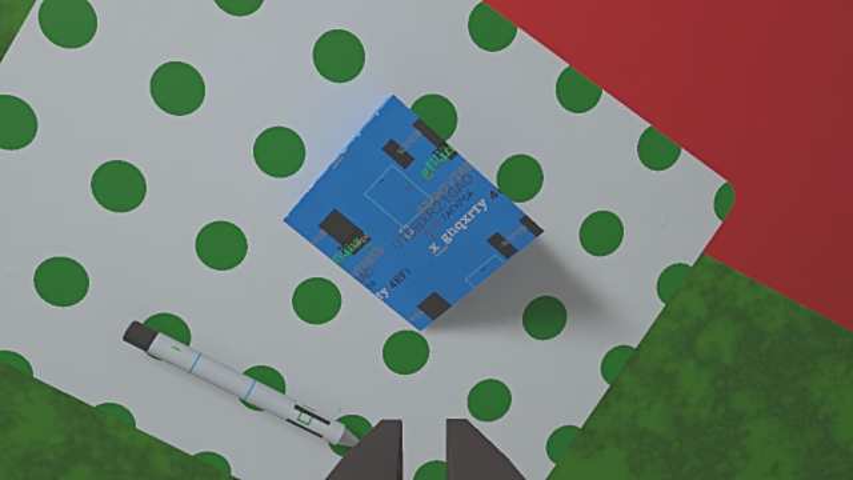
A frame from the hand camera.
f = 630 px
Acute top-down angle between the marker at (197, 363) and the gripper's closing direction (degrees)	32
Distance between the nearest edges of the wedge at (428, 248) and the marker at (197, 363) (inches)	2.6
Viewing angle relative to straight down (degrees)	13
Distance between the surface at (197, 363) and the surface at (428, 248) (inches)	5.3
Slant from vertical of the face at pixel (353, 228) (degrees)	62
